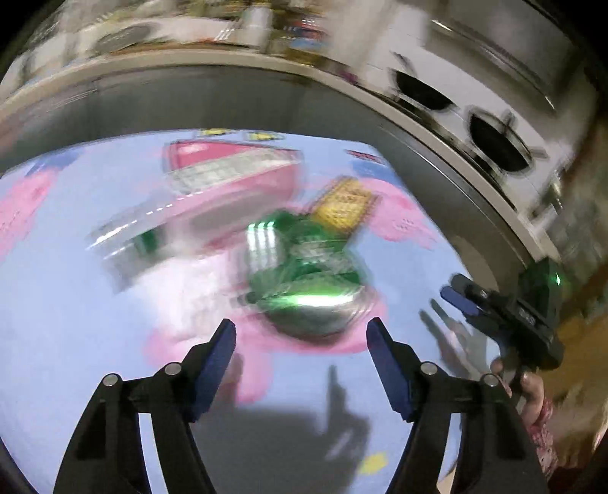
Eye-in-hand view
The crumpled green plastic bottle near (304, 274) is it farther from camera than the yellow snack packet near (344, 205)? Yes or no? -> no
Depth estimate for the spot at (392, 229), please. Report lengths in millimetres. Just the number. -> 333
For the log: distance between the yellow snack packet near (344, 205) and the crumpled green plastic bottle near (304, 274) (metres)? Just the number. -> 0.143
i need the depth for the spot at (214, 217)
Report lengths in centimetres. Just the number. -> 19.0
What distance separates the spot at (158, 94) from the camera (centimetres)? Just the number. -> 42.1
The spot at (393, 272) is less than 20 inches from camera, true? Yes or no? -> yes
